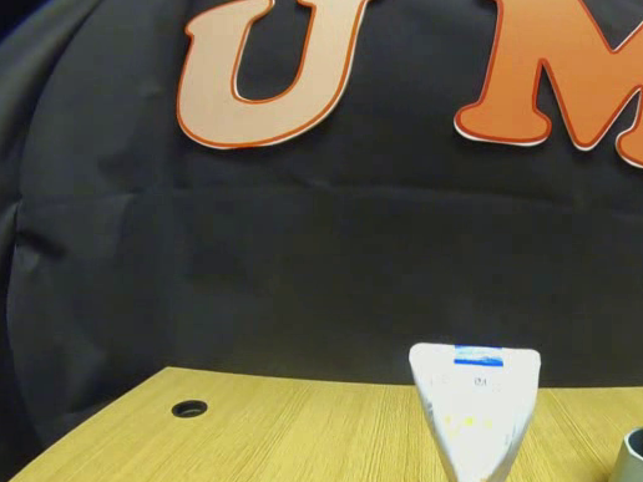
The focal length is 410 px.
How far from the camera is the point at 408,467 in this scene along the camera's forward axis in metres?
0.401

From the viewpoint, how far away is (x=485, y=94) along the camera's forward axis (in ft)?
1.630

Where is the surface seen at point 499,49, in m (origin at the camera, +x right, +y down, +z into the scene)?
(0.209, -0.326, 0.474)

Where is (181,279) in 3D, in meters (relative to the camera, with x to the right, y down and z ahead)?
(-0.259, 0.062, 0.699)

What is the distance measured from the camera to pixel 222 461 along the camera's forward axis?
1.438ft

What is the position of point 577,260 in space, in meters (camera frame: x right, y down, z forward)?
(0.385, 0.020, 0.518)

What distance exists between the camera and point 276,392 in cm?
63.6

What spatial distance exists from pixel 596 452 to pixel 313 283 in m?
0.517

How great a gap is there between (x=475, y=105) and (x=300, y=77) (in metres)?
0.261

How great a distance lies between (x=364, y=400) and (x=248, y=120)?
1.768ft

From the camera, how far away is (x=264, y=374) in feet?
2.355

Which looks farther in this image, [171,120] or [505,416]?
[171,120]

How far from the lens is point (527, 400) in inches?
4.38

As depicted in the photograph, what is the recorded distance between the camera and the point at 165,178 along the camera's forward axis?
0.659m

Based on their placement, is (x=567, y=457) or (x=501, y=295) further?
(x=501, y=295)

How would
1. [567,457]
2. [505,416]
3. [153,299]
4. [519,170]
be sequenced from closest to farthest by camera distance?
1. [505,416]
2. [567,457]
3. [519,170]
4. [153,299]

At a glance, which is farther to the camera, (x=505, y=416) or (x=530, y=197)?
(x=530, y=197)

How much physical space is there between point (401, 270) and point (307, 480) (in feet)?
1.194

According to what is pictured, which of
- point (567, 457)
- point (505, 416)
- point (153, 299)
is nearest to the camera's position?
point (505, 416)

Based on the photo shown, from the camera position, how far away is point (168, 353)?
2.483 ft

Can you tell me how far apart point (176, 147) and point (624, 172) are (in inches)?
27.93

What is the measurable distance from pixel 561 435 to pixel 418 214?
42.8cm

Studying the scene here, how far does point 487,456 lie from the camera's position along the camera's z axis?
98 mm
